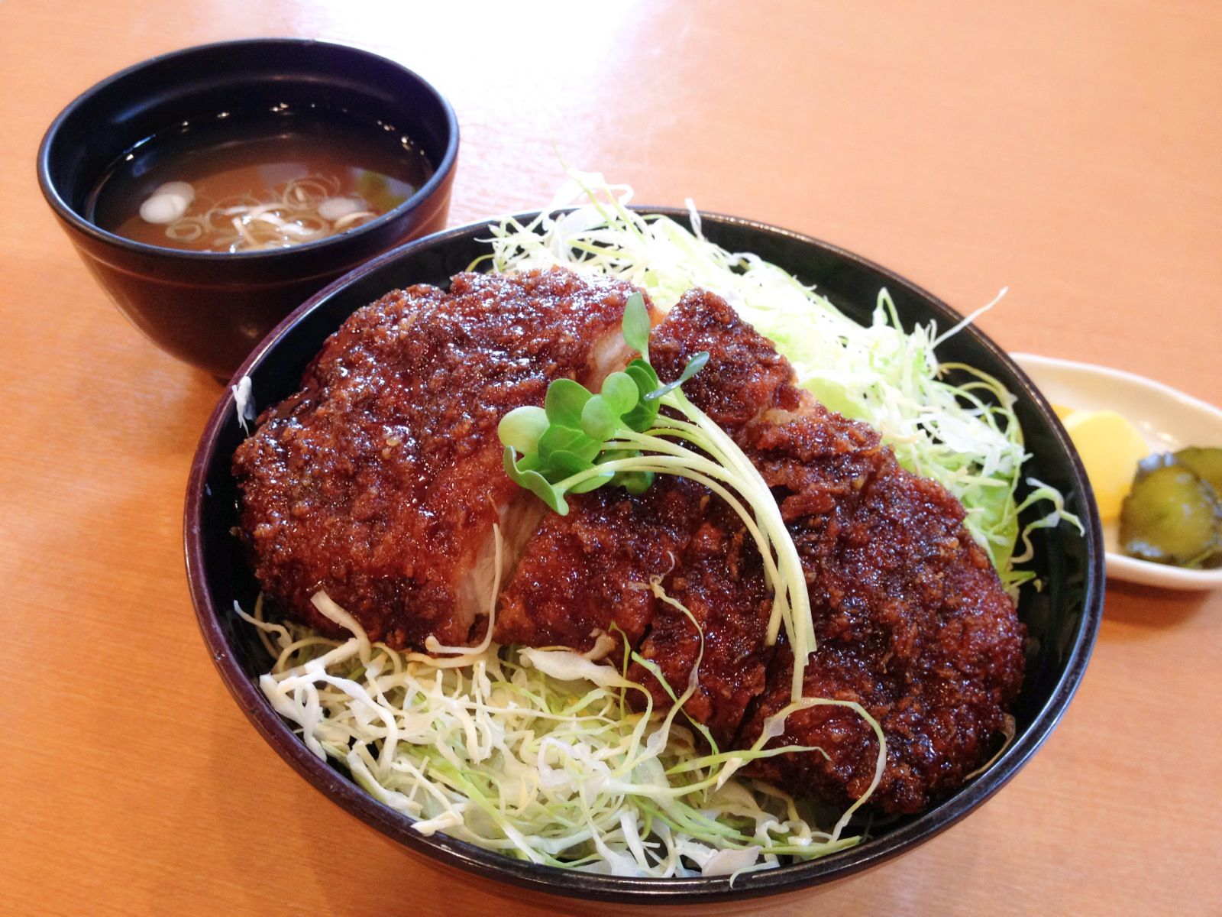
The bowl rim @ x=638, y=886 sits 16.4 cm from the camera.
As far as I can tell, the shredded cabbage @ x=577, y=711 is 20.2 cm from the camera.
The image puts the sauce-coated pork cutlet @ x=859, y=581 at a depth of 19.9 cm.
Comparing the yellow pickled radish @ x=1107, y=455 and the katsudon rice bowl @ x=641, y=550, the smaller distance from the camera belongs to the katsudon rice bowl.
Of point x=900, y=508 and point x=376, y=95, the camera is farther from point x=376, y=95.
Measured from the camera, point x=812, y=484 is 20.2 cm away.
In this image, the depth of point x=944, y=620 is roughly 20.3 cm.
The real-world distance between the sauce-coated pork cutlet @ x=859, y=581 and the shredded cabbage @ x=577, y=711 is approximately 5.7 cm.
